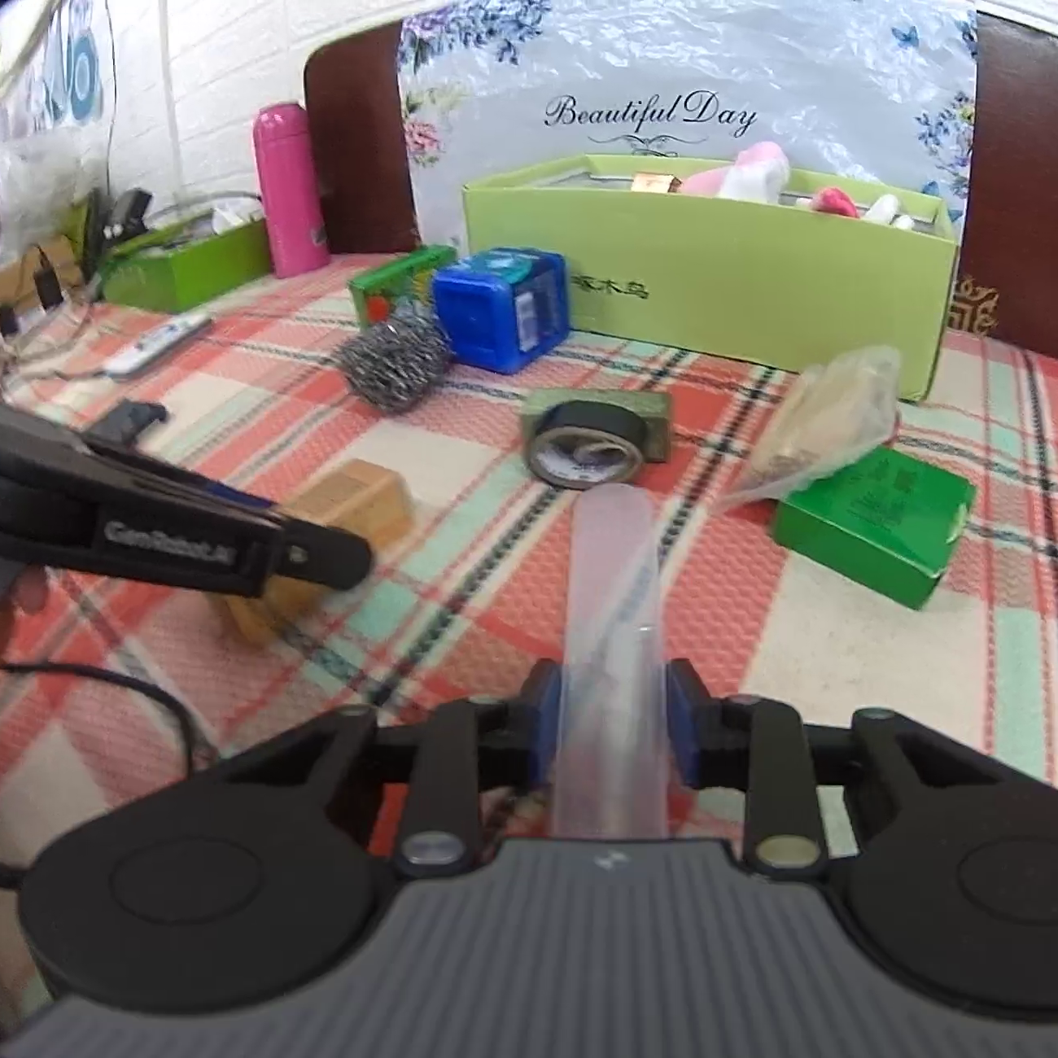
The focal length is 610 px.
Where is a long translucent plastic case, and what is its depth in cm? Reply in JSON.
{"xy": [611, 570], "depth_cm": 17.1}
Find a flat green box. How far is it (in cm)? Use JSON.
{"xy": [867, 521], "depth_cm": 19.2}
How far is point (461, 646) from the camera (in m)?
0.178
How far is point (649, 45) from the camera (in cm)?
33.8
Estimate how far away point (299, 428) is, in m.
0.285
